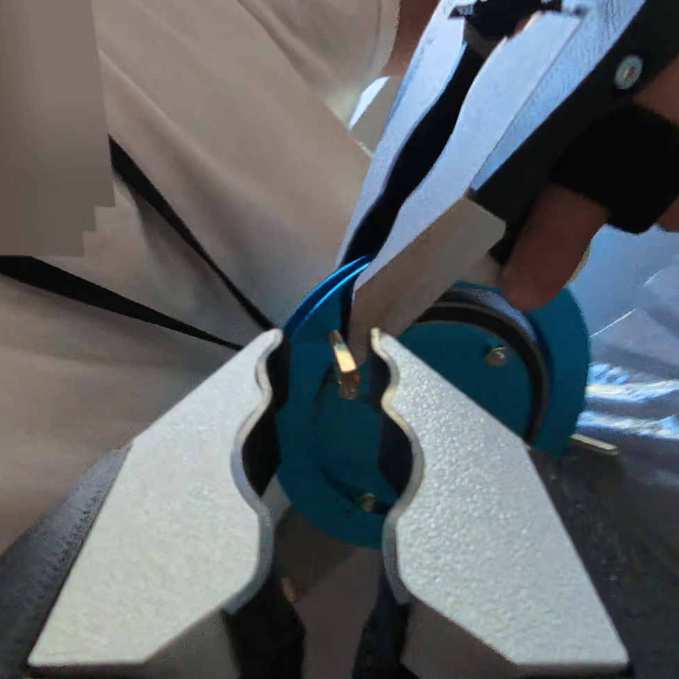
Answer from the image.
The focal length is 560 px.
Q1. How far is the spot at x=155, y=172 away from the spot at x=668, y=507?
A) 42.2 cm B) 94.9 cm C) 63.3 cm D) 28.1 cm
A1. D)

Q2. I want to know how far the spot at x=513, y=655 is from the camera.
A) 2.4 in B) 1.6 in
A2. A)

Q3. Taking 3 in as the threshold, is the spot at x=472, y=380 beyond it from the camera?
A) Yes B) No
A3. A)

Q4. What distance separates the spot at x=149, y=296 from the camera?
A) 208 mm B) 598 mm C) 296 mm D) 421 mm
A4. C)

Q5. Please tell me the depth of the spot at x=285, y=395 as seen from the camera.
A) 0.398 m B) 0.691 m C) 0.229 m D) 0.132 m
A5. D)

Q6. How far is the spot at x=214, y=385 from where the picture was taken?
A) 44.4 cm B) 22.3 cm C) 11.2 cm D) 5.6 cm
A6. C)

